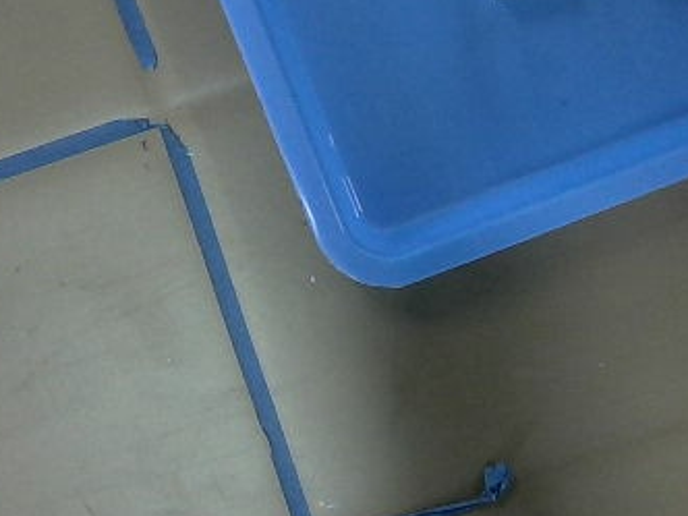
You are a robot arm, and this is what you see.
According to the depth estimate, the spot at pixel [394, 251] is 46.4 cm from the camera.
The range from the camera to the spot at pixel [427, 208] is 48.3 cm.
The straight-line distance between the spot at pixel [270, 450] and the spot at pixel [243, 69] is 19.6 cm.
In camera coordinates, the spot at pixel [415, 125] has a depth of 47.8 cm.
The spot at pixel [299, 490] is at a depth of 50.5 cm.
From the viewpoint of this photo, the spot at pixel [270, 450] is 50.2 cm away.
